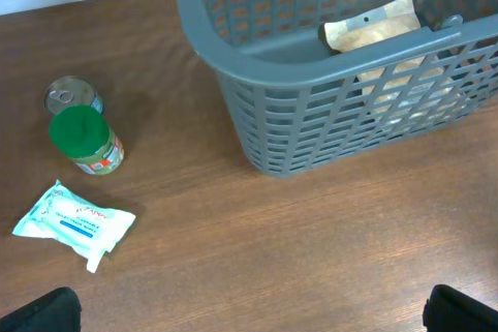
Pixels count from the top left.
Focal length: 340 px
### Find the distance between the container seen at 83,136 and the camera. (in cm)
Roughly 41.4 centimetres

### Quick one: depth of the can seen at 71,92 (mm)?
Roughly 494 millimetres

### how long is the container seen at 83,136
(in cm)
Roughly 9.6 centimetres

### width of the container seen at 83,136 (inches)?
Roughly 2.4 inches

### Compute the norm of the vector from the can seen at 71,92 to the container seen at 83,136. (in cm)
Roughly 12.6 centimetres

